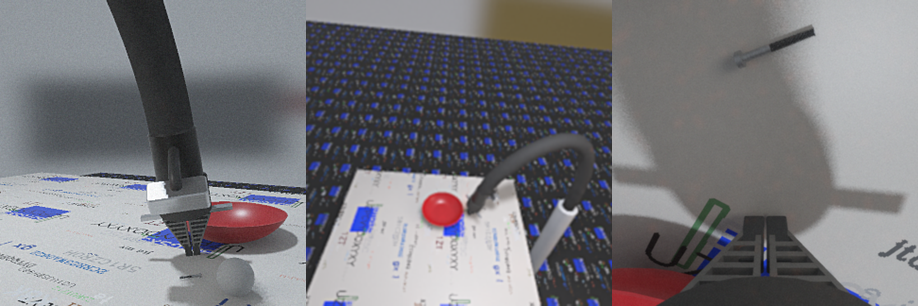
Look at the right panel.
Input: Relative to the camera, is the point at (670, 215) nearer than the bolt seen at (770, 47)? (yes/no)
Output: No
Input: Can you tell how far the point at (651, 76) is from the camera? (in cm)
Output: Estimated at 9.9 centimeters.
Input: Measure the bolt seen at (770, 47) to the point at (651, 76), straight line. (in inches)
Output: Looks like 1.9 inches.
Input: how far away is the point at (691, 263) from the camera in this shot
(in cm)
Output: The point at (691, 263) sits about 15.8 centimeters away.
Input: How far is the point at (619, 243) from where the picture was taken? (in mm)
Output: Approximately 158 millimeters.
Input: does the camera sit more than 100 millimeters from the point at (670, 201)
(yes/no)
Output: Yes
